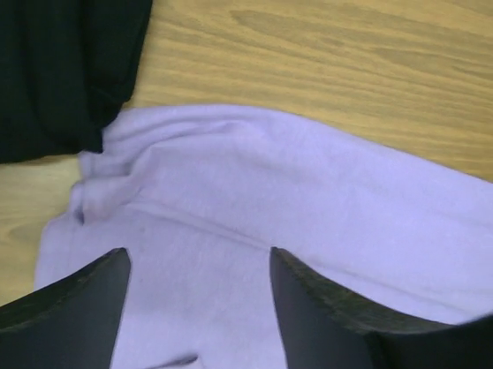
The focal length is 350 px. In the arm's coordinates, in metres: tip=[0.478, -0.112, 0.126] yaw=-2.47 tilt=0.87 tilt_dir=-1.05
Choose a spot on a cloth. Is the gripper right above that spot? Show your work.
Cloth: pixel (195, 187)
Where the gripper would land: (179, 234)
Gap right in the image ≈ 0.013 m
Gap up in the image ≈ 0.033 m
Image right, in the arm's axes = (cos(yaw), sin(yaw)) = (cos(-2.47), sin(-2.47)) = (-0.783, -0.622)
Image up, in the arm's axes = (-sin(yaw), cos(yaw)) = (0.622, -0.783)
Move = gap right × image right + gap up × image up = 0.013 × (-0.783, -0.622) + 0.033 × (0.622, -0.783) = (0.010, -0.034) m
Goal = tip + move = (0.478, -0.112) + (0.010, -0.034) = (0.488, -0.146) m
Length of the move = √(0.010² + (-0.034)²) = 0.035 m
Lined up (within 0.02 m)? 0.035 ≥ 0.02, so no
